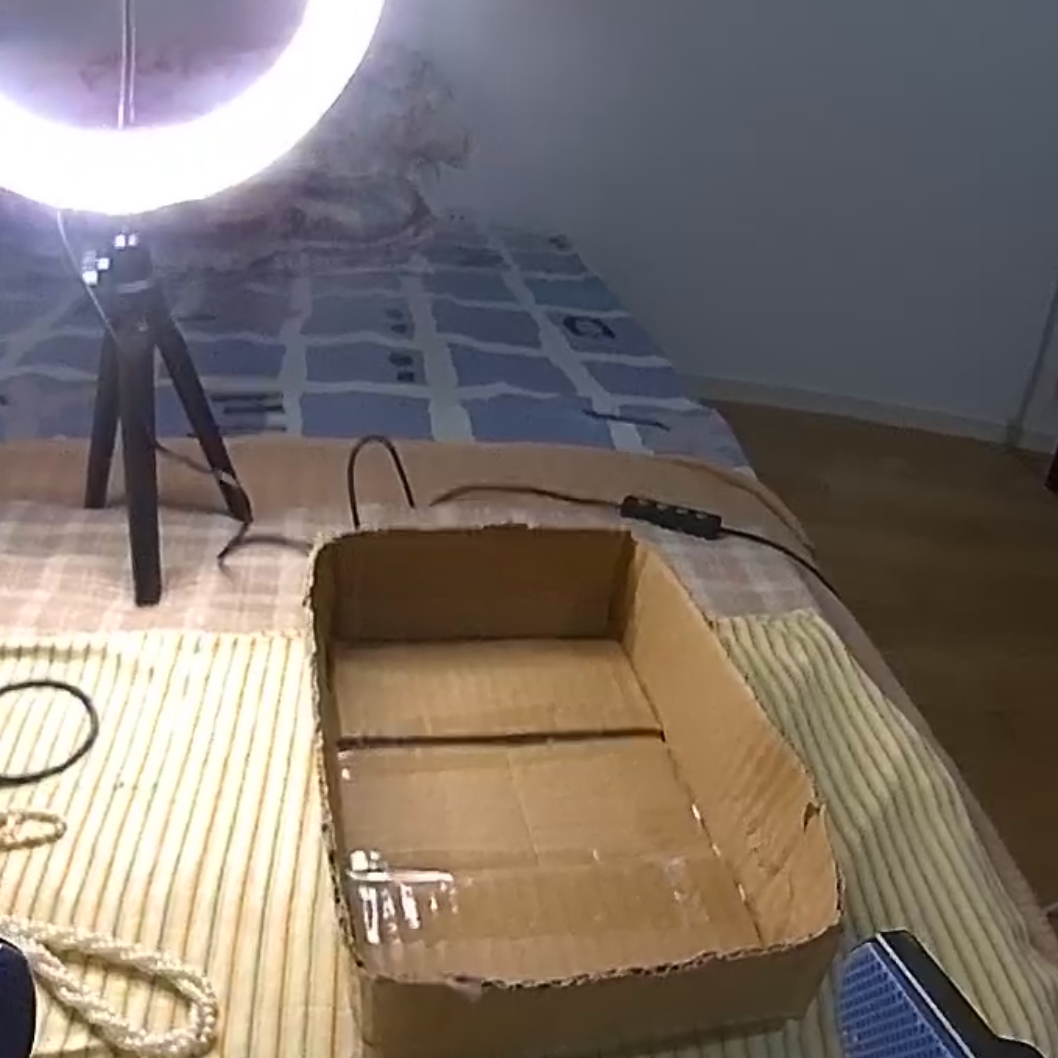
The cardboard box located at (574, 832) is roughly 7 in across.
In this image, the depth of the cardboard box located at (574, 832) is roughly 15 in.
